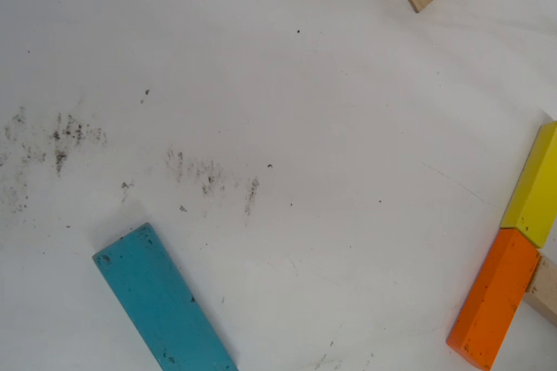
What is the maximum extent of the orange block located at x=489, y=309?
Answer: Around 90 mm
the orange block located at x=489, y=309 how wide
Answer: Around 33 mm
The teal-blue plank and the orange block located at x=489, y=309: which of them is farther from the lens?
Answer: The orange block
How far is the orange block located at x=489, y=309 away from the teal-blue plank located at x=138, y=270?
Answer: Around 217 mm
